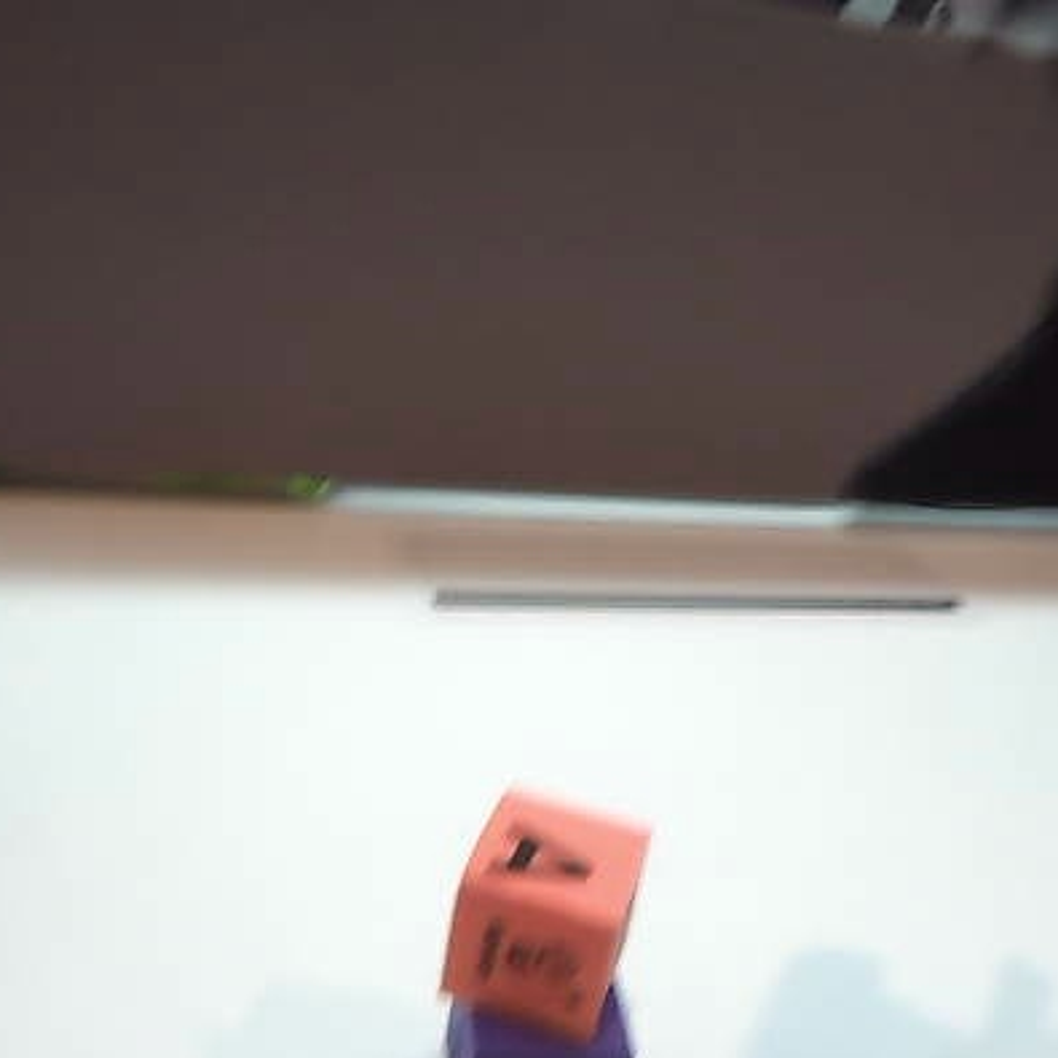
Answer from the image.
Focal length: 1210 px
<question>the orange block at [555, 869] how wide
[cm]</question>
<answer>Approximately 5.0 cm.</answer>
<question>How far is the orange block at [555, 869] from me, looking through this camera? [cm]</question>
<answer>Approximately 36.8 cm.</answer>
